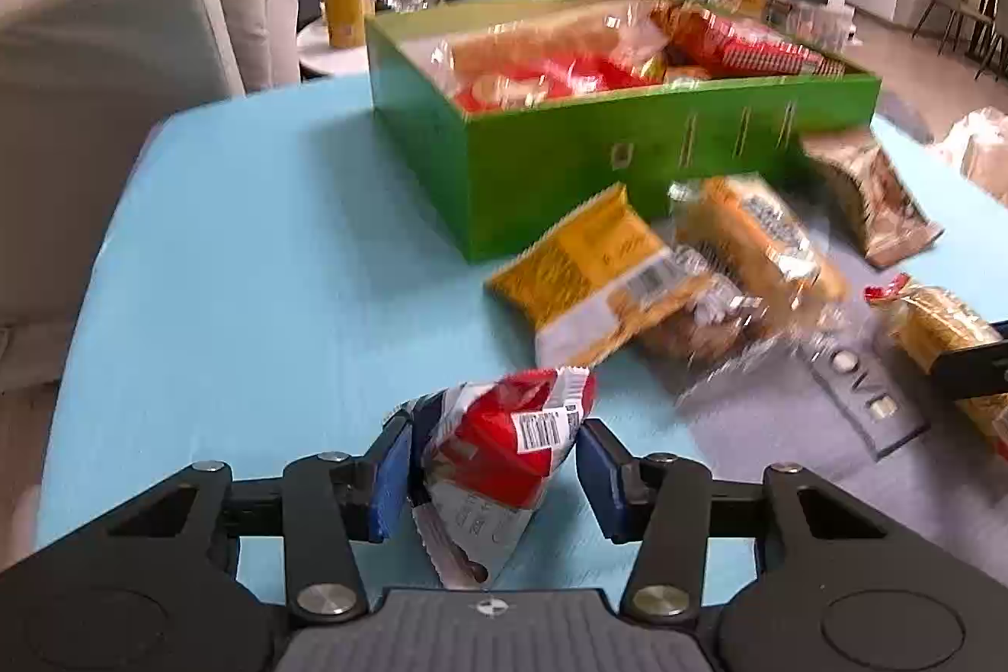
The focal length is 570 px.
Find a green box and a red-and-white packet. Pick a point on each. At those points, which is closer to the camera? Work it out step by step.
Green box: pixel (502, 176), depth ≈ 22.6 cm
Red-and-white packet: pixel (494, 451), depth ≈ 12.9 cm
Depths: 12.9 < 22.6
Closer to the camera: red-and-white packet
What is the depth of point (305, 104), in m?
0.403
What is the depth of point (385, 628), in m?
0.055
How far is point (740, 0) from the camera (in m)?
2.254
